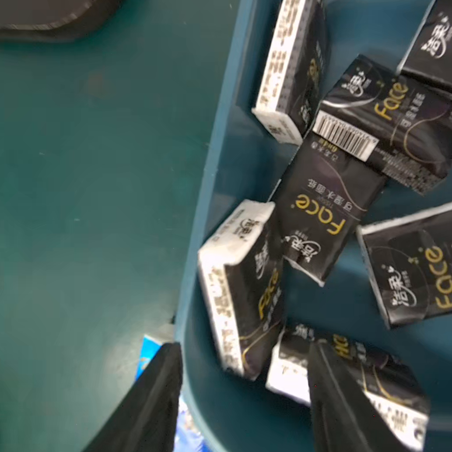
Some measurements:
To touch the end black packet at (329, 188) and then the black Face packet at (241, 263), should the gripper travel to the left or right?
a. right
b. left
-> b
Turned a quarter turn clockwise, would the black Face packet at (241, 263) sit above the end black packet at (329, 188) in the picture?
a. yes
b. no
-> a
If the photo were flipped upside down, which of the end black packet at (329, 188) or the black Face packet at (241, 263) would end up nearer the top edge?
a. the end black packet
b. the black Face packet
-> b
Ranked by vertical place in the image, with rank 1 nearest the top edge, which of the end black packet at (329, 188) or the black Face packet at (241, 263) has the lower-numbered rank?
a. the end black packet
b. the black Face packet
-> a
